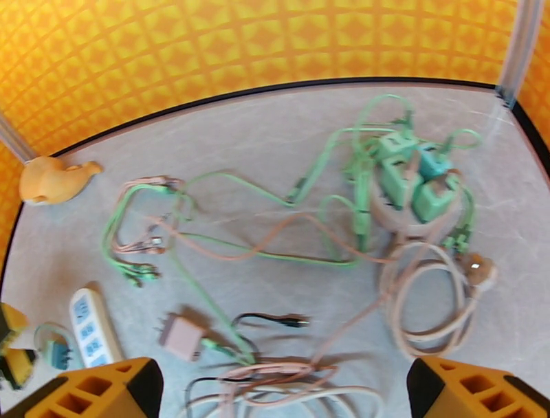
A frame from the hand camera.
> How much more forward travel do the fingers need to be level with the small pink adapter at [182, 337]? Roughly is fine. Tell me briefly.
13 cm from the fingertips.
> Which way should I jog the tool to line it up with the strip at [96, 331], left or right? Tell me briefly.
Left, judging by the image.
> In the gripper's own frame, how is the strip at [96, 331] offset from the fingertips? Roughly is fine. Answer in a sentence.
It's 24 cm left, 16 cm down and 13 cm forward in the gripper's frame.
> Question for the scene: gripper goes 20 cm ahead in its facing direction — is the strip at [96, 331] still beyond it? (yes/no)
No.
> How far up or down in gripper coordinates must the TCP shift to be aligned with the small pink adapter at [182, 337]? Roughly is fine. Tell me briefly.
Go 14 cm down.
